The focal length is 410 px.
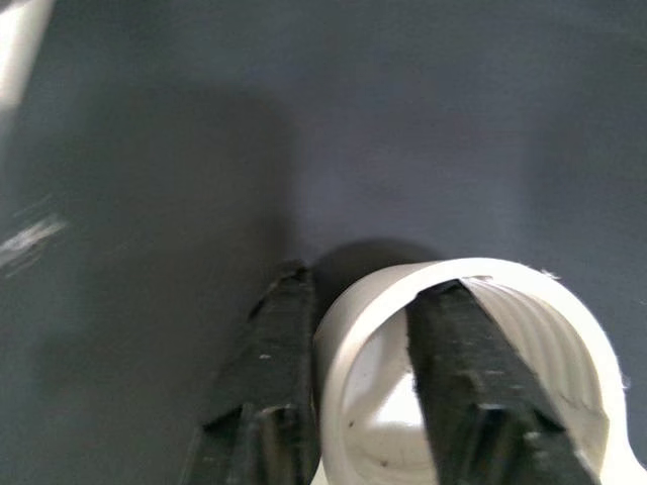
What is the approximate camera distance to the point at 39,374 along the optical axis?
9.9 centimetres

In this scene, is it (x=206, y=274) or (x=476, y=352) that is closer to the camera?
(x=476, y=352)

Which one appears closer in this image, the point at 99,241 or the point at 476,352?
the point at 476,352

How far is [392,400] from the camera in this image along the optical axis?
110mm

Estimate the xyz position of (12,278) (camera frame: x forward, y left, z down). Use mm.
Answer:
(101, 77, 10)

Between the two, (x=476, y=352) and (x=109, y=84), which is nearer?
(x=476, y=352)

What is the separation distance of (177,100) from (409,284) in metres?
0.076

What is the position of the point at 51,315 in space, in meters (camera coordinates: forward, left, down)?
(0.101, 0.068, 0.019)

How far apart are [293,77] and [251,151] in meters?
0.024

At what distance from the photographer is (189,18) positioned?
10.8 cm

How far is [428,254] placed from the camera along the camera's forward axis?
108 mm

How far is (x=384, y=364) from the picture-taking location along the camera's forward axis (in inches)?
4.50

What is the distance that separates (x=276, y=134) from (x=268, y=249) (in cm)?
3.1

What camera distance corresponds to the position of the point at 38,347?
10.0 centimetres

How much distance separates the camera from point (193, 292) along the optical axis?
105 mm

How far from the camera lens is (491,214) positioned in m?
0.112

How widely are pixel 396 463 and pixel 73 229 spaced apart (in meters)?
0.100

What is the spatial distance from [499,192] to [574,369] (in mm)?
49

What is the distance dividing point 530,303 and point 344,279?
0.145ft

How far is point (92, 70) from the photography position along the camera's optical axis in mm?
104

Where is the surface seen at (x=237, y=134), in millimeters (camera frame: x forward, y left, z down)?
(110, 24, -28)
